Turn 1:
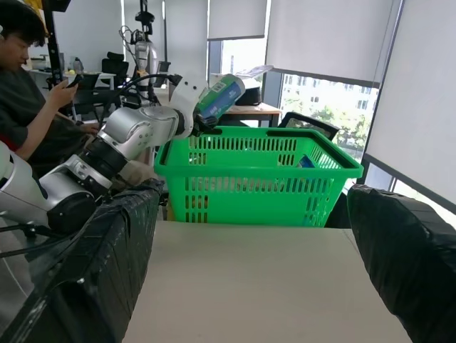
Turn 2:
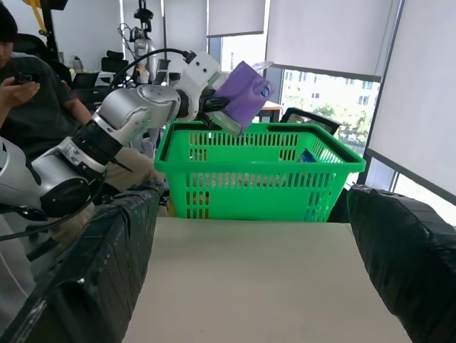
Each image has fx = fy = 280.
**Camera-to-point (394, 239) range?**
7.4 cm

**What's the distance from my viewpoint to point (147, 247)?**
9.0 cm

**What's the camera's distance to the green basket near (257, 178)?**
49.5 cm

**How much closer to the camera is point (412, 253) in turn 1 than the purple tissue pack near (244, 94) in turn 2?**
43.4 cm

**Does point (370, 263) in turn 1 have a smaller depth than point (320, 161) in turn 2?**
Yep

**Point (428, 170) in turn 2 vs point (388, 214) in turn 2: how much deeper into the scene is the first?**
73.2 cm

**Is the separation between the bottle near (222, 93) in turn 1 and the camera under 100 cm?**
Yep

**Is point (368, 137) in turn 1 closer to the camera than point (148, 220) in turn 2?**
Nope

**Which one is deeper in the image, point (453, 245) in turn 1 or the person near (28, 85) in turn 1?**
The person near (28, 85) in turn 1

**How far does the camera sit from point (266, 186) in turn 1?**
50.1 cm

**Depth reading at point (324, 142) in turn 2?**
62.9 cm

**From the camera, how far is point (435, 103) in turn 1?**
79.0 cm

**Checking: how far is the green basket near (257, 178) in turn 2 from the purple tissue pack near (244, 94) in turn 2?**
15.2 cm

